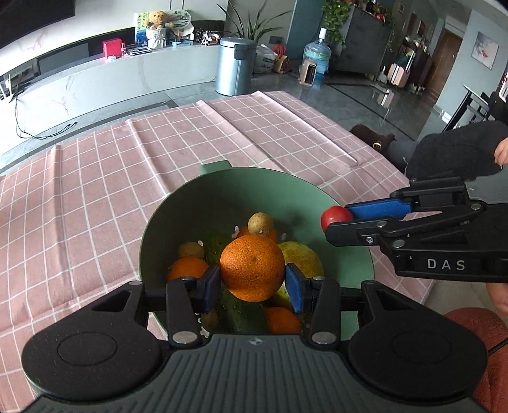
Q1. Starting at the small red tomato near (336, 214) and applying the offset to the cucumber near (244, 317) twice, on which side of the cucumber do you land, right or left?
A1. left

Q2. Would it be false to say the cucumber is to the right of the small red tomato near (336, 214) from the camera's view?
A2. yes

